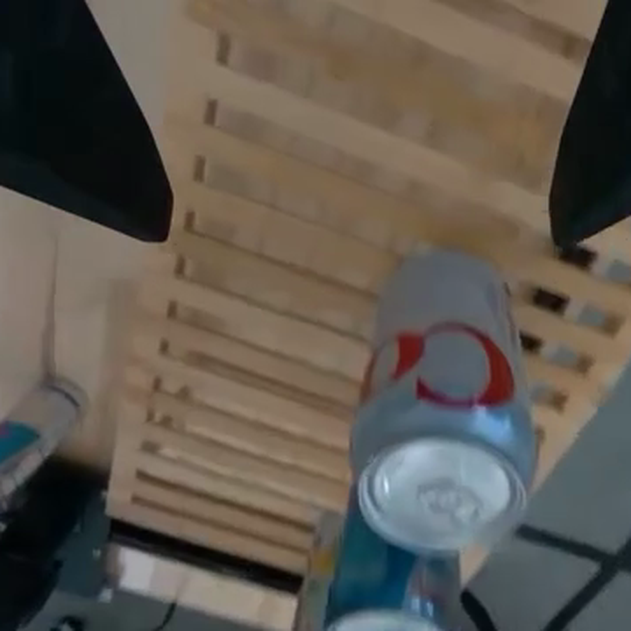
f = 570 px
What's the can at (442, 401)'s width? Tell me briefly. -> Maybe 2.2 inches.
